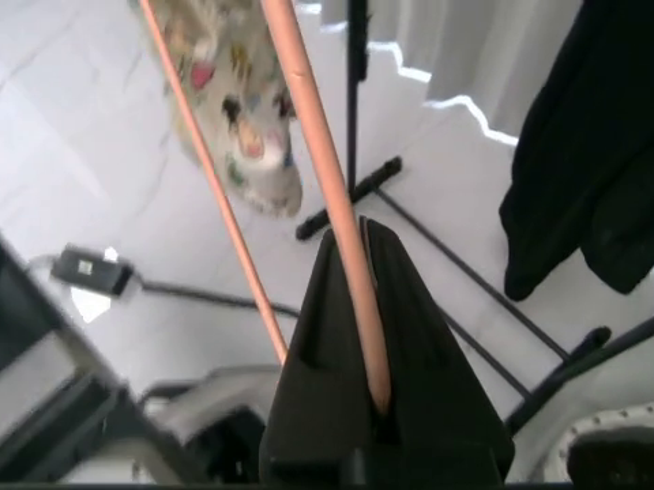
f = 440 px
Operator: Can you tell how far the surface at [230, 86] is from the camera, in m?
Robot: 0.5
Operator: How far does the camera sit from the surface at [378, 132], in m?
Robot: 1.4
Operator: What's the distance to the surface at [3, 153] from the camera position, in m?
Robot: 1.5
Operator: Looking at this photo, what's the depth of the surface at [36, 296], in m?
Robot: 0.4
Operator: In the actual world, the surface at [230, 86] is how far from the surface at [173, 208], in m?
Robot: 0.9
